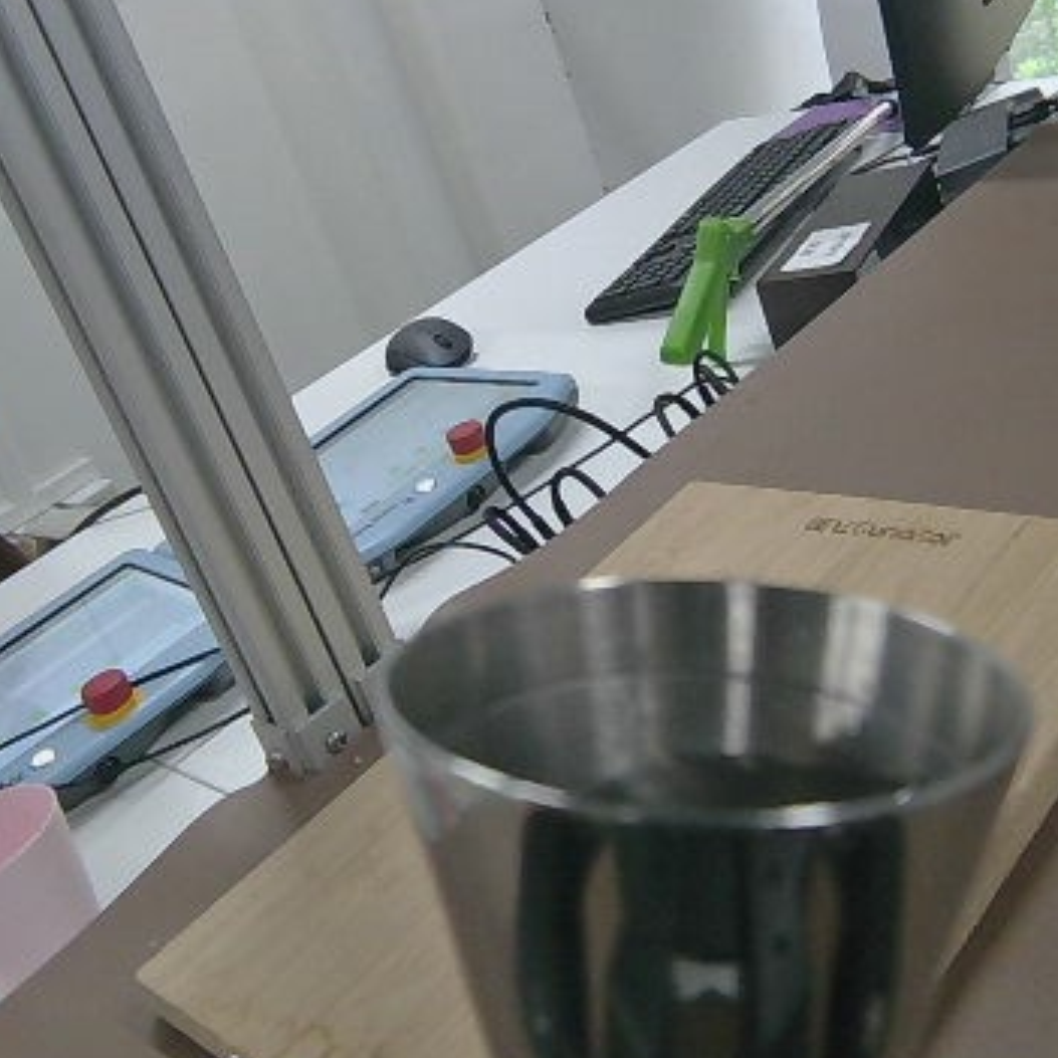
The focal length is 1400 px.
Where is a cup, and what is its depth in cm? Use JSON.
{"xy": [715, 746], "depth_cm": 18.4}
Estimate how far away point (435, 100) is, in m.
2.667
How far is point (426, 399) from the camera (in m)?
1.186
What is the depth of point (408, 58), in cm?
265.0
